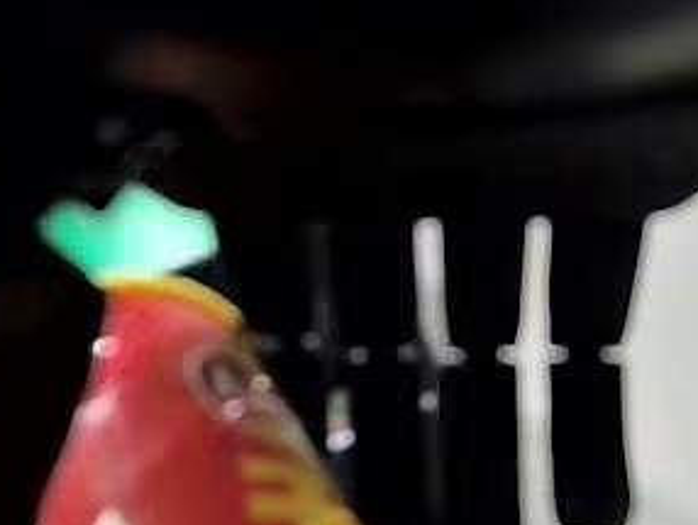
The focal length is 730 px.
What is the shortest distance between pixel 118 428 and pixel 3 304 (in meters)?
0.016

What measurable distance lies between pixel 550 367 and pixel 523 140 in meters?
0.055

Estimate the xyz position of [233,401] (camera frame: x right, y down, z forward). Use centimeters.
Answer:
(-1.3, 1.5, 8.2)

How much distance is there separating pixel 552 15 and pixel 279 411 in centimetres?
5.2

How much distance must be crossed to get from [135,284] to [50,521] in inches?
1.40

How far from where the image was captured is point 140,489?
2.93 inches

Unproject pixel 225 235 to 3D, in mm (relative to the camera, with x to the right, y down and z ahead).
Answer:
(-16, -3, 102)

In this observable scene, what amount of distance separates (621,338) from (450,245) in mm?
31

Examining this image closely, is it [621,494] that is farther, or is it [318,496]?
[621,494]

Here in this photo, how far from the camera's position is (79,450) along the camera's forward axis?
0.077 meters

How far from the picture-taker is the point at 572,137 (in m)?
0.067

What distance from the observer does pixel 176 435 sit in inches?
3.06

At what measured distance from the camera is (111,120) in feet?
0.219

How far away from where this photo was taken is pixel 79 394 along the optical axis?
0.076 m

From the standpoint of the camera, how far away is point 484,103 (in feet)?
0.209

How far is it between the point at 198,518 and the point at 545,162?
1.92 inches

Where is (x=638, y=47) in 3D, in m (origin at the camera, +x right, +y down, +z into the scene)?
(0.023, -0.017, 0.059)

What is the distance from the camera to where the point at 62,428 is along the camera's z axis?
76 mm

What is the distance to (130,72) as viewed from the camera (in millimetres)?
62
